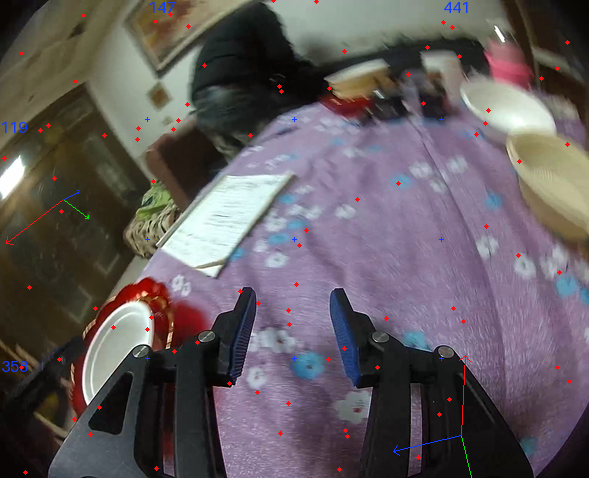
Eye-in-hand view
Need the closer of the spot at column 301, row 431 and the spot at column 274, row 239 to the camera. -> That would be the spot at column 301, row 431.
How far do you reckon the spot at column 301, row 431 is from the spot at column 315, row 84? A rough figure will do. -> Estimated: 158 cm.
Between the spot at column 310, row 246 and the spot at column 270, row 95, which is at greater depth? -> The spot at column 270, row 95 is further away.
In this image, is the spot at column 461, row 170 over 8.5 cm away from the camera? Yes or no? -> Yes.
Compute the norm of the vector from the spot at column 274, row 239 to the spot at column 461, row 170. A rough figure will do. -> It comes to 22 cm.
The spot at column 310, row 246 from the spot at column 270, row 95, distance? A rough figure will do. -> It comes to 85 cm.
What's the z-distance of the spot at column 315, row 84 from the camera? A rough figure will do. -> The depth is 121 cm.
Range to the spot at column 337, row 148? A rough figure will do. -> Somewhere near 33 cm.
